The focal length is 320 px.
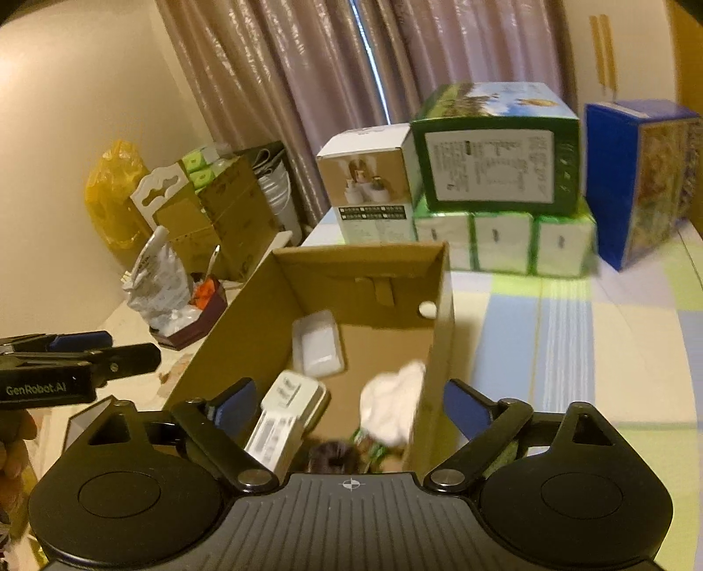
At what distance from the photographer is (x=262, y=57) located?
116.3 centimetres

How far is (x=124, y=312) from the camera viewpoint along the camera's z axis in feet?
4.274

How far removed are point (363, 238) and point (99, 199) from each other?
4.193 ft

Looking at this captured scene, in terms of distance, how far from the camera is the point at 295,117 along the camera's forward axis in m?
1.382

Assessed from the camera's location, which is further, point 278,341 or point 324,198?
point 324,198

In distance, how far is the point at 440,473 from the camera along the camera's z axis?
0.059 metres

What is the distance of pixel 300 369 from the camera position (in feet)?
1.298

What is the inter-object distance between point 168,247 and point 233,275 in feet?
0.901

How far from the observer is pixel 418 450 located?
0.199 metres

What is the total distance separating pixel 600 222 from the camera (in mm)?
365

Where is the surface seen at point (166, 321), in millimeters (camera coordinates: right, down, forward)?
(-626, 59, 998)

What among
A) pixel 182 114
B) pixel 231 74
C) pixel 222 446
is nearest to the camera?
pixel 222 446

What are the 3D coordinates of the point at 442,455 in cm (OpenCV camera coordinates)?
(8.9, 14.6, 28.7)

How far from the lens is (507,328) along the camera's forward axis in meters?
0.372

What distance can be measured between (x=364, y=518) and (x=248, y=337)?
0.335m

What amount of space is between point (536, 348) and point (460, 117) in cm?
27.9

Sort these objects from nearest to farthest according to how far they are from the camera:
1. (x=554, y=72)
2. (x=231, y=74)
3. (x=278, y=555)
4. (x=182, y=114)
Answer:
1. (x=278, y=555)
2. (x=554, y=72)
3. (x=231, y=74)
4. (x=182, y=114)

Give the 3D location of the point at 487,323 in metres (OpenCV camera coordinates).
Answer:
(0.171, 0.024, 0.386)

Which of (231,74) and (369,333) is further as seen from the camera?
(231,74)

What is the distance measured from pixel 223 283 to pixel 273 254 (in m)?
0.864

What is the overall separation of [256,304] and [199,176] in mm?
1171

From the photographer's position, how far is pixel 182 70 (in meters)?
1.328

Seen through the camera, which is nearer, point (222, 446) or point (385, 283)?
point (222, 446)
